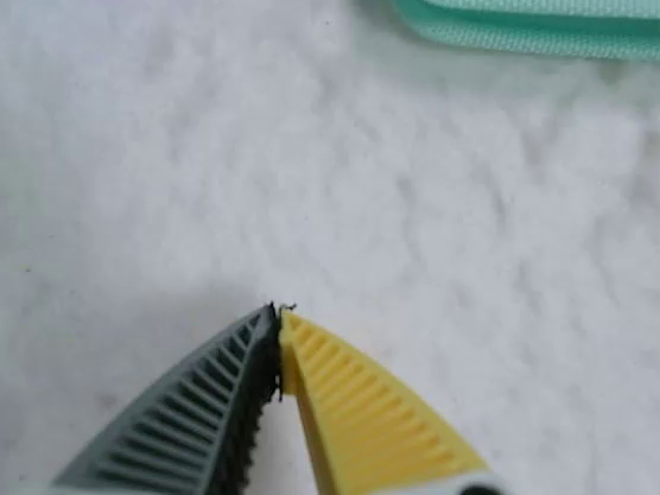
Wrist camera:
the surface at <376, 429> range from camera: 0.101 metres
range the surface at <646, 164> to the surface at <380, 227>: 0.073 metres
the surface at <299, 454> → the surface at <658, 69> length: 0.143 metres
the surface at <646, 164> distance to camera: 0.150 metres
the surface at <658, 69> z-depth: 0.151 metres
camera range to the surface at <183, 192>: 0.157 metres
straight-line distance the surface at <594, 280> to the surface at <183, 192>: 0.116 metres
